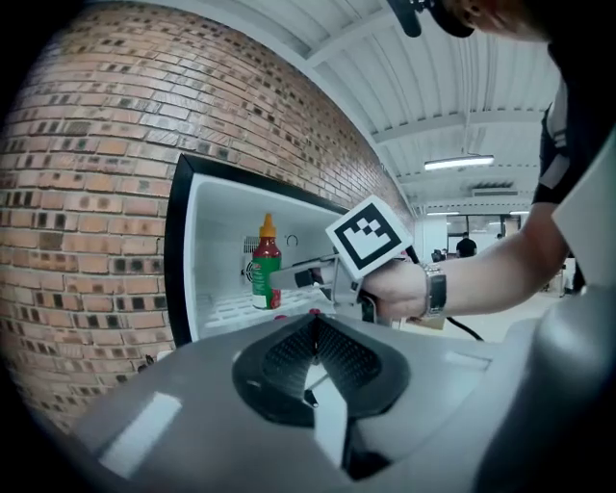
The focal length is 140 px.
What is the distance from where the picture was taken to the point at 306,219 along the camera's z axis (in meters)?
0.35

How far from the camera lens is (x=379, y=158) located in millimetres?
1856

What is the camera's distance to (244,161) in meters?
0.53

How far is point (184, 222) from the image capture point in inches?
5.08

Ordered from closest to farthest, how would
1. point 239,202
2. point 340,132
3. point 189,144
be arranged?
point 239,202 < point 189,144 < point 340,132

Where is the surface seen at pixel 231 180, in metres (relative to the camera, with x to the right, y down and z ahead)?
(-0.101, -0.081, 0.163)

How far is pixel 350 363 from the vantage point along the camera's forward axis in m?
0.07

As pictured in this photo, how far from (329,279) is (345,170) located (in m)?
1.17

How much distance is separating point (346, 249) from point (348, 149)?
1.37 m

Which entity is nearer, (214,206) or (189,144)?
(214,206)

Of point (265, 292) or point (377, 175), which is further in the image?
point (377, 175)

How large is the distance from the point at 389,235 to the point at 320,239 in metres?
0.35

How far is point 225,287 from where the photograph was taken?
1.111ft

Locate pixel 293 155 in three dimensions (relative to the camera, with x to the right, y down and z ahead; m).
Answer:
(-0.096, -0.480, 0.717)

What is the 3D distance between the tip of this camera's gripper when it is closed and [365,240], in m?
0.08

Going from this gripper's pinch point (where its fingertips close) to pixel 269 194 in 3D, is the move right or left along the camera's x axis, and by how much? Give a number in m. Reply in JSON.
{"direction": "left", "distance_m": 0.068}

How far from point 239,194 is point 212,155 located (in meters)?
0.45

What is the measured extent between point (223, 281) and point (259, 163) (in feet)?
1.70

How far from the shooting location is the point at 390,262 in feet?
0.49

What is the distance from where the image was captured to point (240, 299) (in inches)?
11.36

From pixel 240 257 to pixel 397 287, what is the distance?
36.5 centimetres

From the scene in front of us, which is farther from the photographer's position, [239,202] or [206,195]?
[239,202]

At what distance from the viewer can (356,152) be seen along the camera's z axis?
128.8 centimetres

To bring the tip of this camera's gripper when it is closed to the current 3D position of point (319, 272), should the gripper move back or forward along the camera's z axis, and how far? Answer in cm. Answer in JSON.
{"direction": "forward", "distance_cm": 6.6}

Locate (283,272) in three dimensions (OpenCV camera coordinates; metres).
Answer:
(-0.036, 0.038, 0.189)

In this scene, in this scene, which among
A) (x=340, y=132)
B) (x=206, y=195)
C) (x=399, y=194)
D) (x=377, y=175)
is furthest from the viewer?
(x=399, y=194)

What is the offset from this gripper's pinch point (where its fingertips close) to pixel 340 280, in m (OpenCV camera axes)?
(0.024, -0.013, 0.044)
